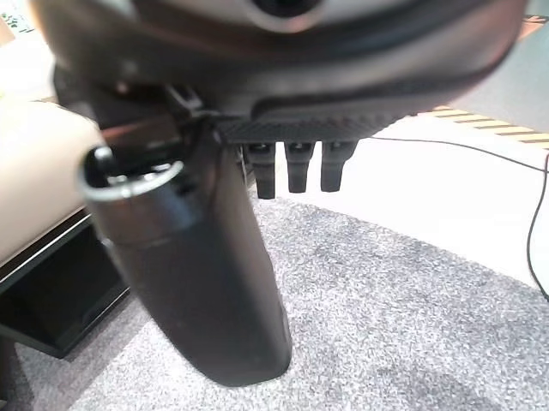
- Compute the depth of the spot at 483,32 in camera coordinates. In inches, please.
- 2 in
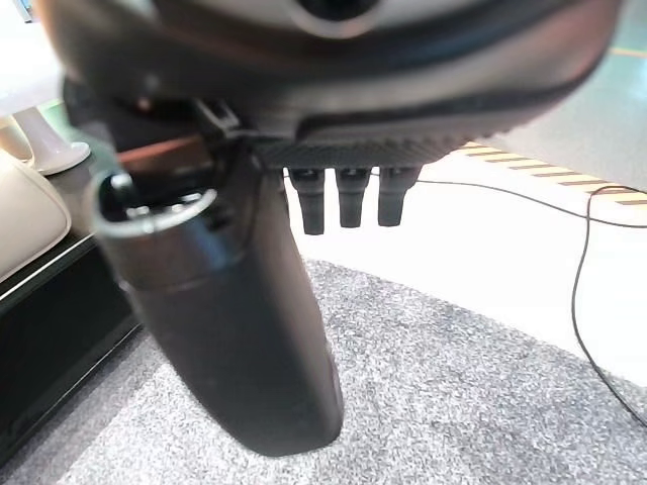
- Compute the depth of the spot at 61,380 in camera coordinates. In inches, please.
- 18 in
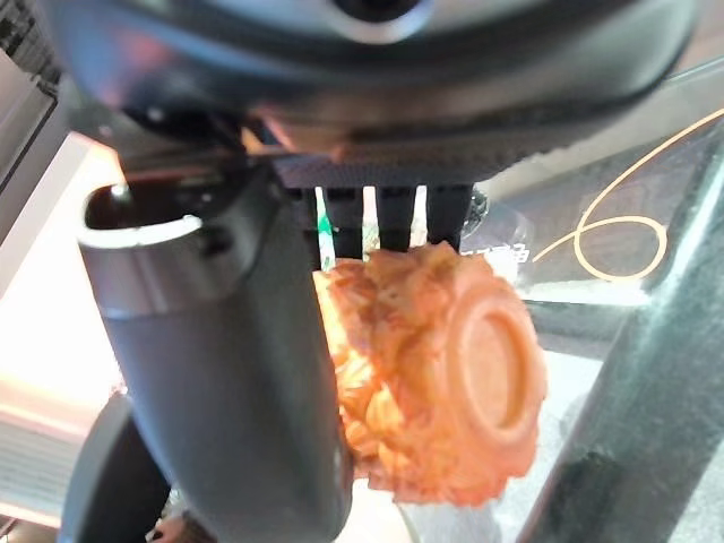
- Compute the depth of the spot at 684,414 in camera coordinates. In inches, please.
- 7 in
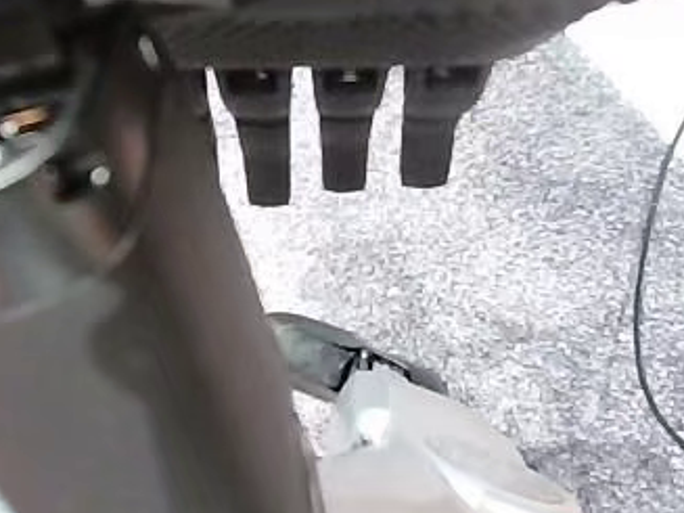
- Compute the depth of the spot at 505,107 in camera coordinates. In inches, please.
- 24 in
